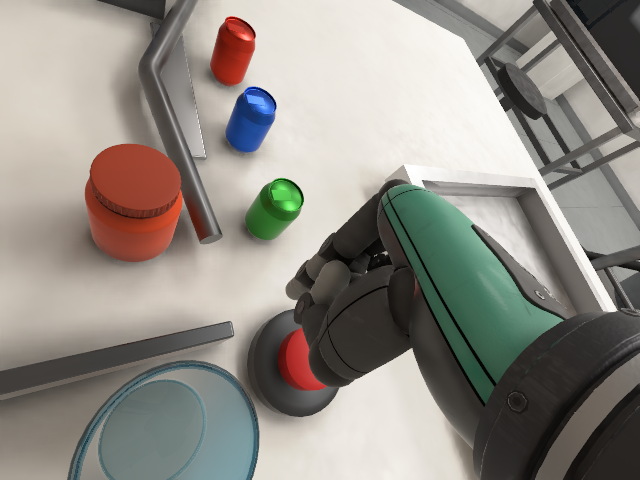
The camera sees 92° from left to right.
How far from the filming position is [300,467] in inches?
12.85

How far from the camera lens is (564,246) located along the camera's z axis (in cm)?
74.9

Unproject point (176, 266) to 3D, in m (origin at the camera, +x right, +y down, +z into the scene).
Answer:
(-0.161, 0.030, 0.345)

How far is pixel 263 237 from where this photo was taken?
395 millimetres

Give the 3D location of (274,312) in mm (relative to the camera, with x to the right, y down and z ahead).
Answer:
(-57, 90, 381)

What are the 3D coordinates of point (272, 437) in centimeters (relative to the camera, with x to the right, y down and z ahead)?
(-5.0, 20.9, 32.4)

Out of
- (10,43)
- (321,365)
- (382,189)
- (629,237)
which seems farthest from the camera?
(629,237)

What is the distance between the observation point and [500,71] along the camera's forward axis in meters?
2.072

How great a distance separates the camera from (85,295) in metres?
0.293

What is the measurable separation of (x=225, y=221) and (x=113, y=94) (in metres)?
0.213

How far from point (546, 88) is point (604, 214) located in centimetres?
219.5

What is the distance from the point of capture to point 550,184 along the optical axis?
330.2 centimetres

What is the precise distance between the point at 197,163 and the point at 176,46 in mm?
204

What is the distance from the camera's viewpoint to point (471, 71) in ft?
3.791

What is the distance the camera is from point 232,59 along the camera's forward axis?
448mm

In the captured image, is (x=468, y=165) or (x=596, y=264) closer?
(x=468, y=165)

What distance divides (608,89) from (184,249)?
3344 mm

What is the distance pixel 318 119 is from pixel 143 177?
0.396 meters

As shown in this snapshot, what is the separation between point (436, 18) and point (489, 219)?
169.34 inches

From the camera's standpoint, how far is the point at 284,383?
325mm

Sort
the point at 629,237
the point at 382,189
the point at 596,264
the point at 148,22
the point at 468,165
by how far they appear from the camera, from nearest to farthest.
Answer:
the point at 382,189 → the point at 148,22 → the point at 468,165 → the point at 596,264 → the point at 629,237

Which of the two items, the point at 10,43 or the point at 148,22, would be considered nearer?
the point at 10,43

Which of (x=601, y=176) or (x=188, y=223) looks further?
(x=601, y=176)
